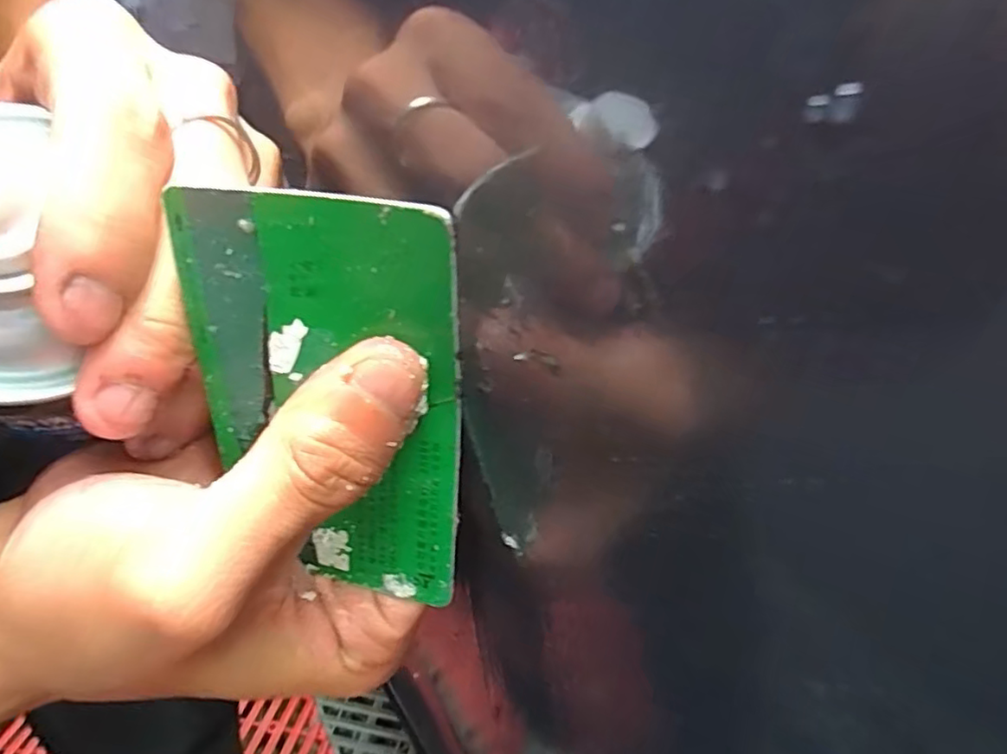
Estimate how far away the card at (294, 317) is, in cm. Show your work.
Opposite edges: (315, 191), (315, 573)
Actual size ≈ 7.5 cm
Apparent size = 573 - 191 = 382 px
Focal length ≈ 620 px
Depth = focal length × actual size / apparent size = 620 × 7.5 / 382 = 12.2 cm
